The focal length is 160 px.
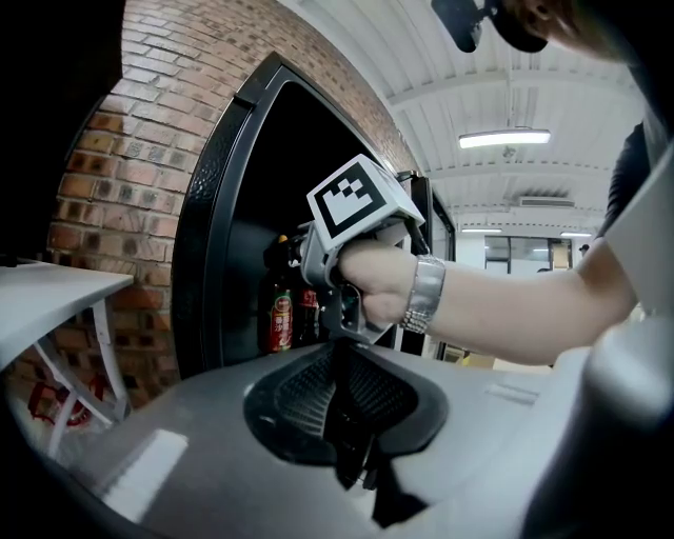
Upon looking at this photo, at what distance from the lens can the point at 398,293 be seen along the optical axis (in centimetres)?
12.3

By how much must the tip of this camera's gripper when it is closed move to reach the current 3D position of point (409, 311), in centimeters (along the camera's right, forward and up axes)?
(4.7, 0.9, 1.9)

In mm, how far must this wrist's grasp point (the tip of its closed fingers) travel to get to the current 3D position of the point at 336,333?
47

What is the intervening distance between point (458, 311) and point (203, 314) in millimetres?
182

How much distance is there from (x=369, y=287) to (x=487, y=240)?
19.512ft

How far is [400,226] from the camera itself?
0.15 metres

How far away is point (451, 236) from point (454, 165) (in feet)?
9.40

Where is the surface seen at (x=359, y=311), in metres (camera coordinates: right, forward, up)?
(0.018, 0.147, -0.040)

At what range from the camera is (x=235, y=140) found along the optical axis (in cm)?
8.8

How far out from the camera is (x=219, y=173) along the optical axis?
85 millimetres

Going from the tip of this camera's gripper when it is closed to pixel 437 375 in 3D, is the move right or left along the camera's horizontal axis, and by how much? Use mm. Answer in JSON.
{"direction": "right", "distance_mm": 34}

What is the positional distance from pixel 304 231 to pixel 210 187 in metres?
0.09

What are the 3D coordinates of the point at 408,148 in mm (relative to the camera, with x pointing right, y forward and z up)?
(823, 1589, 1458)

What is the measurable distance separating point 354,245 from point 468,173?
3410 millimetres

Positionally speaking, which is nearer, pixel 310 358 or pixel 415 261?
pixel 310 358

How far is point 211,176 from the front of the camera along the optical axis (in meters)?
0.08

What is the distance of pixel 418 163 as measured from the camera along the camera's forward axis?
77.40 inches

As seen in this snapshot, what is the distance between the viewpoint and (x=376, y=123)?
1.00m

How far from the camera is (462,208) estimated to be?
337.1cm

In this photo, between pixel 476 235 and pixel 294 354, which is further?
pixel 476 235

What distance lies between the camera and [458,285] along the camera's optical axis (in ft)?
0.35

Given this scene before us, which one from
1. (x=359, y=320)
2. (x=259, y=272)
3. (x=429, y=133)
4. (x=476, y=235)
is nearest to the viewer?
(x=359, y=320)

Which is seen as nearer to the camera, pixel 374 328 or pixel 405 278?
pixel 405 278

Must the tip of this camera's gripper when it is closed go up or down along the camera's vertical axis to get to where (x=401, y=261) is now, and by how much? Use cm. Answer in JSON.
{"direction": "up", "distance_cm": 5.9}

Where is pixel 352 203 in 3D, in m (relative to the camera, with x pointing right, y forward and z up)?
(0.009, 0.120, 0.051)

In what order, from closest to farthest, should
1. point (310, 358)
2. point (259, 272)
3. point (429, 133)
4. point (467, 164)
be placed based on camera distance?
point (310, 358) → point (259, 272) → point (429, 133) → point (467, 164)

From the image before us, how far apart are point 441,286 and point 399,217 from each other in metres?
0.07
